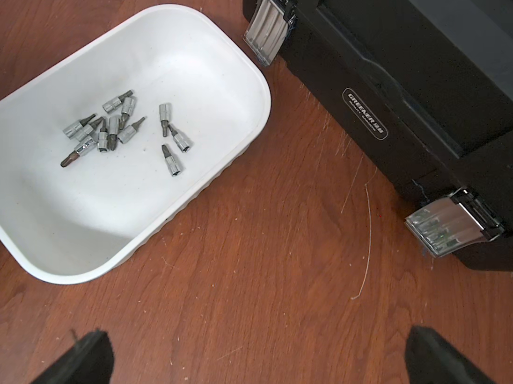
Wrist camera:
(1) Tell me the sideways distance I'd have to cover to line up with the storage box near x=225, y=80.
Solution: 44mm to the left
(2) Camera distance of the storage box near x=225, y=80?
Solution: 348mm
